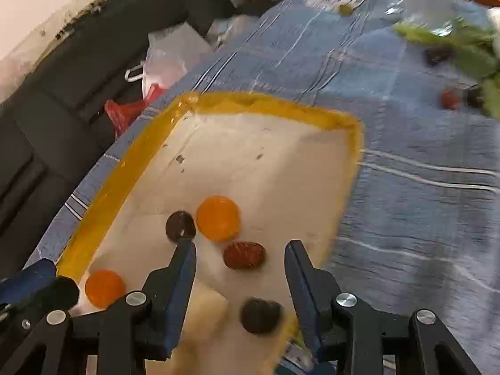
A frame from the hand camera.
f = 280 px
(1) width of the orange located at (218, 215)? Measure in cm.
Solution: roughly 3 centimeters
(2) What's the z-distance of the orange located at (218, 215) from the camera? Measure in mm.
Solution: roughly 201 millimeters
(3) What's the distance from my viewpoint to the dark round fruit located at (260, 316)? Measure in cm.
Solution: roughly 15 centimeters
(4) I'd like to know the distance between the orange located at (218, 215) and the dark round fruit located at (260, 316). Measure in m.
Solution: roughly 0.08 meters
